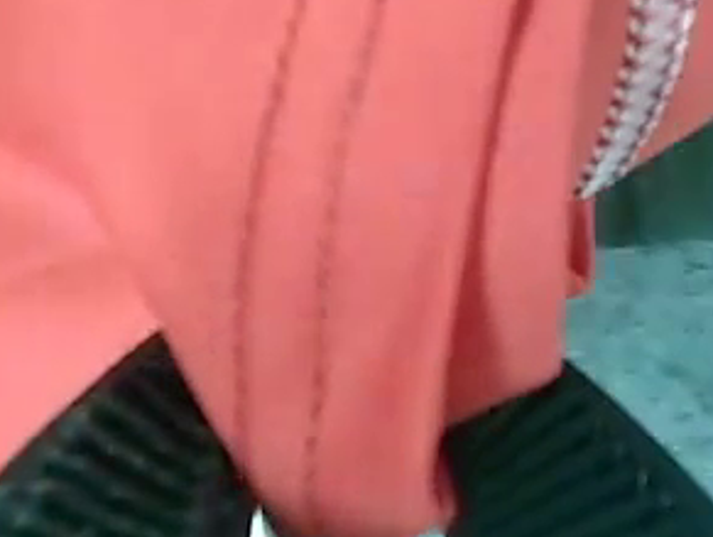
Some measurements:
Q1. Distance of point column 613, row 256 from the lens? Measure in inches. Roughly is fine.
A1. 8 in

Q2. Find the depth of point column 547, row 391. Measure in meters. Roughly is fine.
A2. 0.11 m

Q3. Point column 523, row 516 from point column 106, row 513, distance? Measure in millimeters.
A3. 34 mm

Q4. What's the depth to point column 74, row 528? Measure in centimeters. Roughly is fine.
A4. 9 cm

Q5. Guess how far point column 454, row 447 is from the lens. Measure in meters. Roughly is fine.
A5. 0.10 m

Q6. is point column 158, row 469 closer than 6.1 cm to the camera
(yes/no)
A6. no

